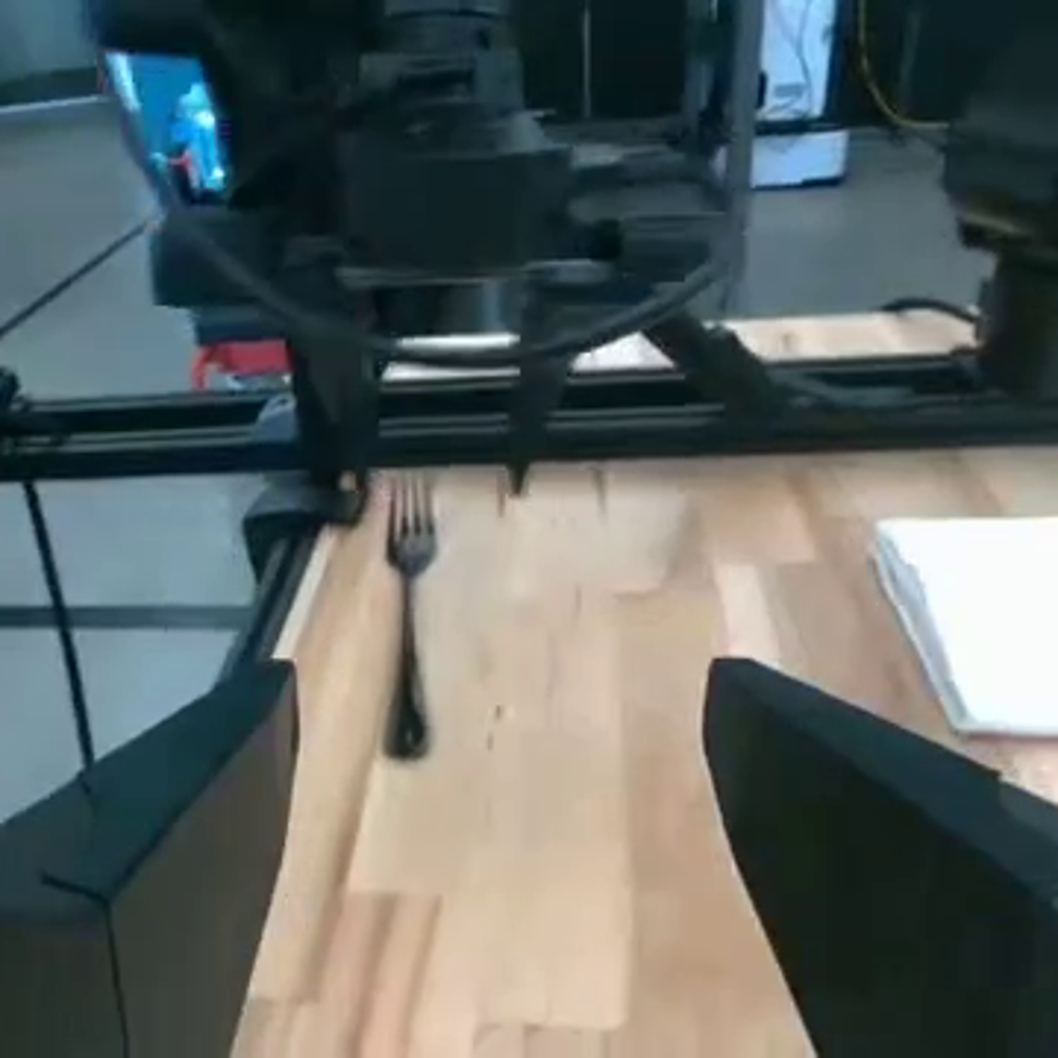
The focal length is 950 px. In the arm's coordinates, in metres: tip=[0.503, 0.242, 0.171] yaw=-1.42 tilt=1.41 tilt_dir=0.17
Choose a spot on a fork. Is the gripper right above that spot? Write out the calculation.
Fork: pixel (407, 715)
Going straight down, the gripper lands: below the picture
Error right in the picture: about -0.034 m
Error up in the picture: about 0.188 m
Picture right, in the arm's axes = (cos(yaw), sin(yaw)) = (cos(-1.42), sin(-1.42)) = (0.150, -0.989)
Picture up, in the arm's axes = (-sin(yaw), cos(yaw)) = (0.989, 0.150)
Move = error right * picture right + error up * picture up = -0.034 * (0.150, -0.989) + 0.188 * (0.989, 0.150) = (0.181, 0.062) m
New position = tip + move = (0.503, 0.242) + (0.181, 0.062) = (0.684, 0.304) m
Distance to move = sqrt(0.181^2 + 0.062^2) = 0.191 m
Lined up (within 0.02 m)? 0.191 >= 0.02, so no
